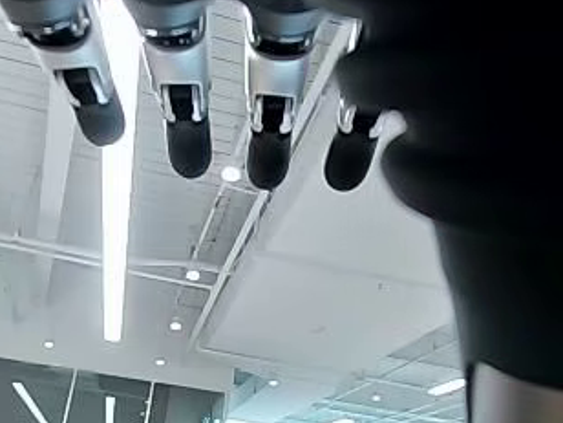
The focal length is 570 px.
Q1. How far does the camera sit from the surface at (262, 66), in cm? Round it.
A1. approximately 17 cm

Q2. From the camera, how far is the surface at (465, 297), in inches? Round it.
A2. approximately 3 in

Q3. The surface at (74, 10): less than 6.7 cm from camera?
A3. nope

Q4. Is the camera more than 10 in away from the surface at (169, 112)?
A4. nope

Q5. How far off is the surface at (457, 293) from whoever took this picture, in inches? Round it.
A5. approximately 3 in

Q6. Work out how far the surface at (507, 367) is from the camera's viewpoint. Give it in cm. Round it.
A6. approximately 7 cm

